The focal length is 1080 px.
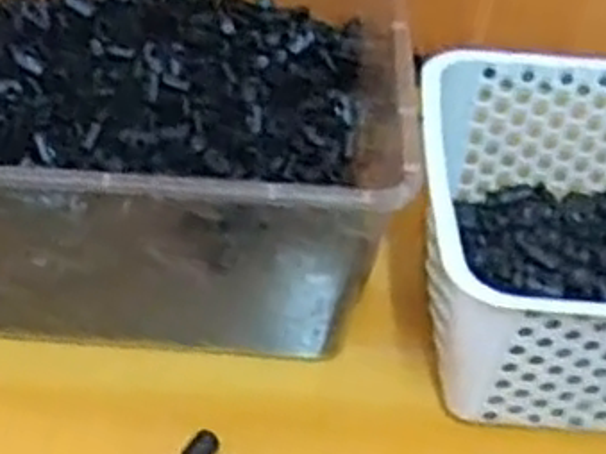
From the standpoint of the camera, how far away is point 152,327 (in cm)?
65.3

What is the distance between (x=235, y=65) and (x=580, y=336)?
30.8 cm

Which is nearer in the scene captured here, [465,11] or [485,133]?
[485,133]

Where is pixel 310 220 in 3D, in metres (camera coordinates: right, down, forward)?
(0.004, -0.004, 0.668)

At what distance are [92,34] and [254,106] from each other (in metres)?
0.117

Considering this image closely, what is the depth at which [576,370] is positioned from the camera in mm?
556

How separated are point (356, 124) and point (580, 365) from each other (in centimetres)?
22.9

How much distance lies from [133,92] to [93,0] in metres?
0.074

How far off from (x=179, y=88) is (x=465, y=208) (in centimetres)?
20.0

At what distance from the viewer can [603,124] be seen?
0.680 m

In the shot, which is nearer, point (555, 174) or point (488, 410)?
point (488, 410)

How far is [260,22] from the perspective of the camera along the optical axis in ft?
2.455

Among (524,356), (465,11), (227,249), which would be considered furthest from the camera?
(465,11)

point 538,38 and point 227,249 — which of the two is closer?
point 227,249

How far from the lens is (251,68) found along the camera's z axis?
72.9 centimetres

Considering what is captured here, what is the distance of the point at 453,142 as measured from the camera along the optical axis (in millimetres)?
685

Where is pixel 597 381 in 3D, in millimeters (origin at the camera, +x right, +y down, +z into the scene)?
(148, 78, 561)

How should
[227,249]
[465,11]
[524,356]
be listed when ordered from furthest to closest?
[465,11] → [227,249] → [524,356]

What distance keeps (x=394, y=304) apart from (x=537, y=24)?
0.301 meters

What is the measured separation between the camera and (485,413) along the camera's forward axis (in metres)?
0.581

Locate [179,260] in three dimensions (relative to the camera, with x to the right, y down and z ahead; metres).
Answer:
(-0.075, 0.020, 0.654)

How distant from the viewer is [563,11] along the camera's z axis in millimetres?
853

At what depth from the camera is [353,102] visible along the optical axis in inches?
28.04
